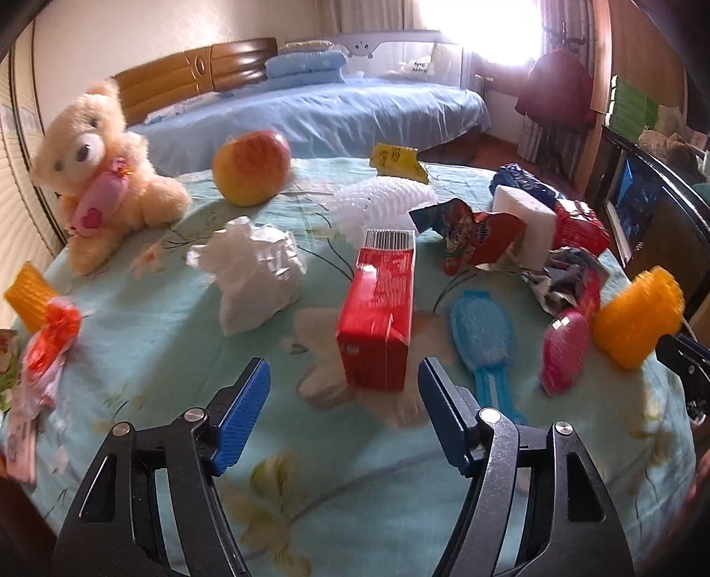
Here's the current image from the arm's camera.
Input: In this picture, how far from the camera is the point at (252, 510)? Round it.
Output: Somewhere near 9 cm.
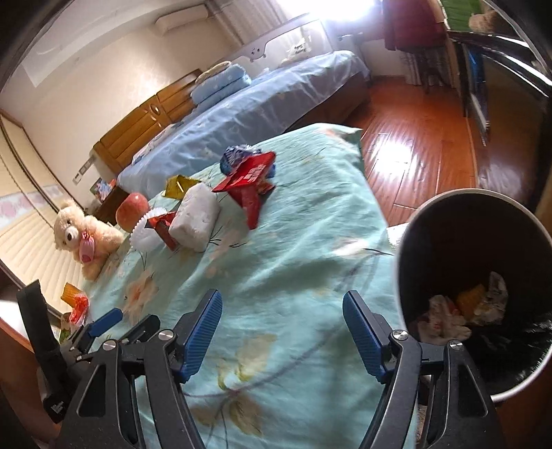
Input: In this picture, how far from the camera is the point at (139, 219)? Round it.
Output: Somewhere near 40 cm.
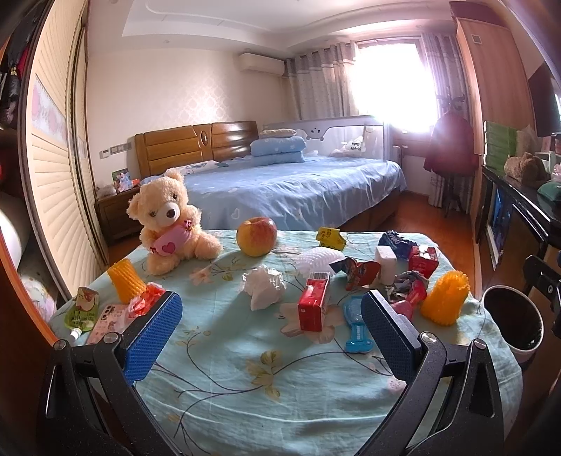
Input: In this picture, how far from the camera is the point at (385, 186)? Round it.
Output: Somewhere near 143 cm.
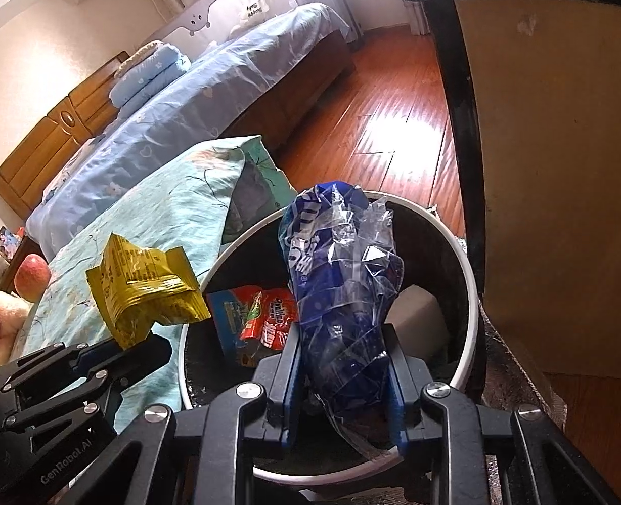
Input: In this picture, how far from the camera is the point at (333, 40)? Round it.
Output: Somewhere near 144 cm.
